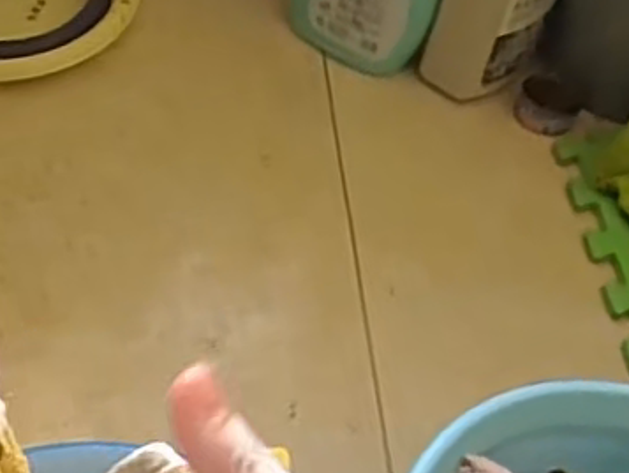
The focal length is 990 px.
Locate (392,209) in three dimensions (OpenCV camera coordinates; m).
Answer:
(0.075, -0.027, 1.005)

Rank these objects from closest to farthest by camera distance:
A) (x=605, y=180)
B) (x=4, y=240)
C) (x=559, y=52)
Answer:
(x=4, y=240) < (x=605, y=180) < (x=559, y=52)

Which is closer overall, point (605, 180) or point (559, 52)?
point (605, 180)

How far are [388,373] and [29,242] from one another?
347 millimetres

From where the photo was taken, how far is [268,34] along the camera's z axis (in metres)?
1.141

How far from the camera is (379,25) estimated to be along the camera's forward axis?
108.3 centimetres

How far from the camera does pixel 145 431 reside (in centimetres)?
79.6

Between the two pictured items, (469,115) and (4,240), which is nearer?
(4,240)

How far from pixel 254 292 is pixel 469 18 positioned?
0.388 m

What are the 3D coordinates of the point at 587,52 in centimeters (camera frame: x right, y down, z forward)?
(29.8, -20.3, 113.7)

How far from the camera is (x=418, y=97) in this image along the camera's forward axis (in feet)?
3.707

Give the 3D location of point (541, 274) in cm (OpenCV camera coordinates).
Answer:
(21.8, 3.7, 99.7)

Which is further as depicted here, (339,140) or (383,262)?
(339,140)

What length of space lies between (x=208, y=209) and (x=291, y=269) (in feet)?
0.330

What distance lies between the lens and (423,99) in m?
1.129

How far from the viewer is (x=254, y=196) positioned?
97.4 centimetres

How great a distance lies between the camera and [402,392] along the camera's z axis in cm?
86.9

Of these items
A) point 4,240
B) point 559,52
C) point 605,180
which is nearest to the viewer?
point 4,240

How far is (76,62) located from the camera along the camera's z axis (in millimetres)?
1032

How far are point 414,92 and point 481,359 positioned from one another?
1.145 ft

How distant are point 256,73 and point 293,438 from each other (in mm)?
449

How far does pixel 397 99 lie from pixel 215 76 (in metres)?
0.205

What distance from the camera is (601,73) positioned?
1151mm
